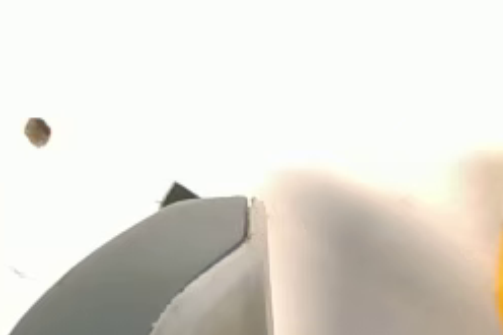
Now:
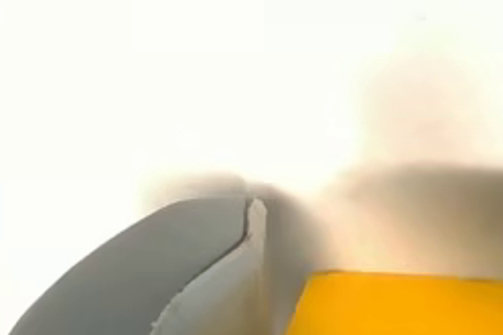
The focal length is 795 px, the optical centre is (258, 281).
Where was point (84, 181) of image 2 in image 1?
[330, 168]
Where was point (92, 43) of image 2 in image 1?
[336, 57]
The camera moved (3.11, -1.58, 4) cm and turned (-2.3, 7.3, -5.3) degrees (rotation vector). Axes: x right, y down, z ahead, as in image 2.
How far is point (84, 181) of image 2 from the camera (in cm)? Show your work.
In image 1: (330, 168)
Lens distortion: small
With the camera's turn undone = (330, 168) rotated by (2.3, -7.3, 5.3) degrees = (240, 138)
Shift in x = 240 − 84 = 156 px
Pixels from centre = 240 − 258 = -18 px
Depth = (focal length × move right − pixels from centre × move ahead) / shift = (795 × 3.11 − (-18) × 4) / 156 = (2472.45 − (-72)) / 156 = 2544.45 / 156 = 16.3 cm
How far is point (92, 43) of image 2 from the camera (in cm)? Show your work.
In image 1: (336, 57)
Lens distortion: small
With the camera's turn undone = (336, 57) rotated by (2.3, -7.3, 5.3) degrees = (257, 27)
Shift in x = 257 − 92 = 165 px
Pixels from centre = 257 − 258 = -1 px
Depth = (focal length × move right − pixels from centre × move ahead) / shift = (795 × 3.11 − (-1) × 4) / 165 = (2472.45 − (-4)) / 165 = 2476.45 / 165 = 15.0 cm
